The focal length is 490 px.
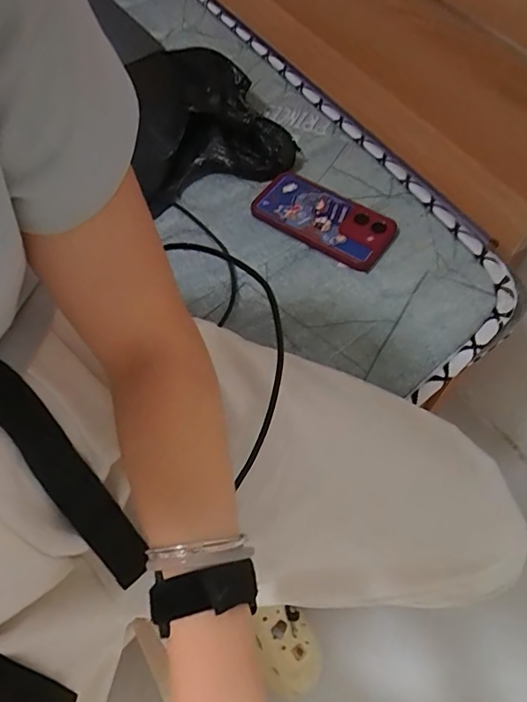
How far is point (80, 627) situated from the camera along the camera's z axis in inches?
14.73

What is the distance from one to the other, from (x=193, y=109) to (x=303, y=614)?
70.4 centimetres

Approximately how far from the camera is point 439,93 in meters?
0.672

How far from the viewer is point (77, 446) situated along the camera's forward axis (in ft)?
1.124

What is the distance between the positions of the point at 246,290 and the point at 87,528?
0.303 m

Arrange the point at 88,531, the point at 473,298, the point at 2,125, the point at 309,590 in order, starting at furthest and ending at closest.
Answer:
the point at 473,298 → the point at 309,590 → the point at 88,531 → the point at 2,125

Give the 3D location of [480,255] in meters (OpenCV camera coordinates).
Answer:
(0.248, -0.109, 0.566)

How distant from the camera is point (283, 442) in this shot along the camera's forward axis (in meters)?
0.379

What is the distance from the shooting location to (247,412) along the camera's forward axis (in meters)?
0.389

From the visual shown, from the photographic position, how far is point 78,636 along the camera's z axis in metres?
0.373

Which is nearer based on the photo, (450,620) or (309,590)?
(309,590)

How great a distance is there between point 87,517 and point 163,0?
84.8cm

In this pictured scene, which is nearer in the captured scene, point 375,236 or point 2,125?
point 2,125

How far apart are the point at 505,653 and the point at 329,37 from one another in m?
0.896

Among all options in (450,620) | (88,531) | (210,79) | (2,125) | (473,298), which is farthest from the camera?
(450,620)

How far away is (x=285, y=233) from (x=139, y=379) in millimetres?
356

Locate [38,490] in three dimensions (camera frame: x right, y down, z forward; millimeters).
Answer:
(-146, 91, 322)

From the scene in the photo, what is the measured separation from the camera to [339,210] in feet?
1.907

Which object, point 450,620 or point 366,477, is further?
point 450,620

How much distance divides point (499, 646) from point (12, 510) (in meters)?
0.748

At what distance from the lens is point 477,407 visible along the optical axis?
867mm

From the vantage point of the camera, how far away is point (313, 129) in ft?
2.178

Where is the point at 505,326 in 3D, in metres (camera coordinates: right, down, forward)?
(0.255, -0.026, 0.522)
